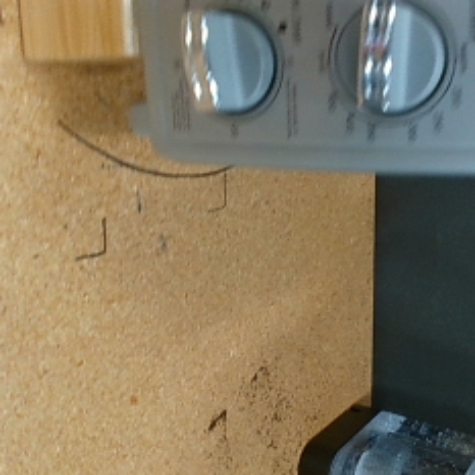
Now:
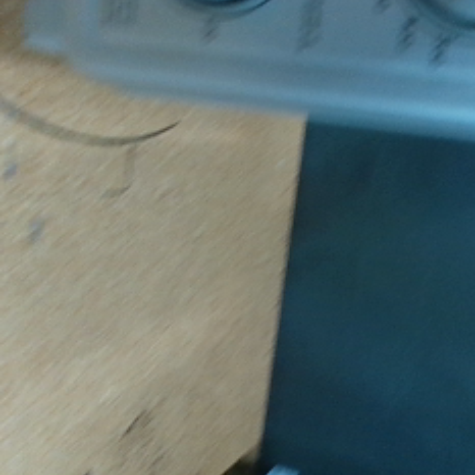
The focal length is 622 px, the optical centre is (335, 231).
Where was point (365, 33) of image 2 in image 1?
[325, 124]
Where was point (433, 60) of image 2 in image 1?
[368, 137]
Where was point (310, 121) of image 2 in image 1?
hidden
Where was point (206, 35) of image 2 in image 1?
[233, 133]
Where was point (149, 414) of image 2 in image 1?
[269, 367]
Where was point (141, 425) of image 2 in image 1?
[261, 378]
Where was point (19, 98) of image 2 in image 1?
[137, 159]
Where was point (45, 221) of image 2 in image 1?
[169, 237]
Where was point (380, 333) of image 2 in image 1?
[462, 295]
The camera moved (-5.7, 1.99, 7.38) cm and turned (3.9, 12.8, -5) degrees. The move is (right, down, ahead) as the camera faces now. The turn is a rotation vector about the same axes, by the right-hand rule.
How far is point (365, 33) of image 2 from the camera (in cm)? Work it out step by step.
Same point in image 1: (325, 124)
Lens distortion: small
Without the rotation = (325, 124) rotated by (-3.9, -12.8, 5) degrees = (192, 158)
Shift in x = 192 - 365 = -173 px
Pixels from centre = 192 - 335 = -143 px
Depth = (focal length · move right - pixels from centre · move ahead) / shift = (622 · (-5.7) - (-143) · 7.38) / (-173) = (-3545.4 - (-1055.34)) / (-173) = -2490.06 / (-173) = 14.4 cm
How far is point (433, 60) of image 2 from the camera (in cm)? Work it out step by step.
Same point in image 1: (368, 137)
Lens distortion: small
Without the rotation = (368, 137) rotated by (-3.9, -12.8, 5) degrees = (235, 176)
Shift in x = 235 - 433 = -198 px
Pixels from centre = 235 - 335 = -100 px
Depth = (focal length · move right - pixels from centre · move ahead) / shift = (622 · (-5.7) - (-100) · 7.38) / (-198) = (-3545.4 - (-738)) / (-198) = -2807.4 / (-198) = 14.2 cm
